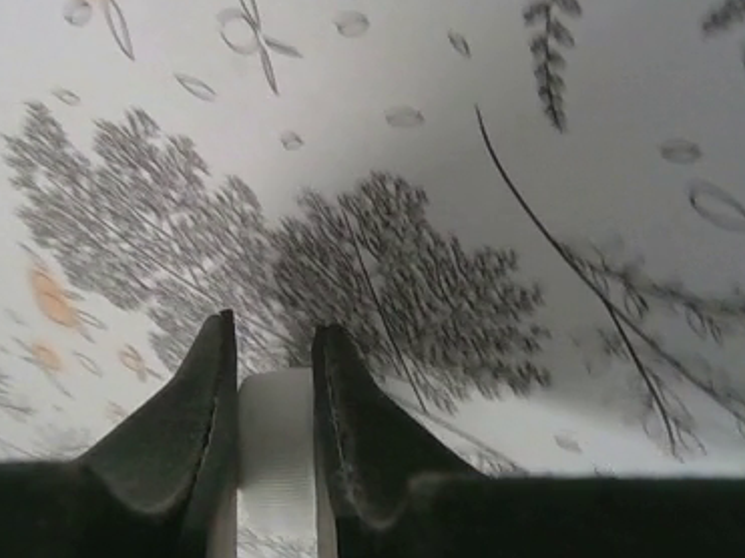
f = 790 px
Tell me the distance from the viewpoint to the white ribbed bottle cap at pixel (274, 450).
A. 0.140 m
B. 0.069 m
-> A. 0.140 m
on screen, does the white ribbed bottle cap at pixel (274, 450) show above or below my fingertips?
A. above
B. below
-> B. below
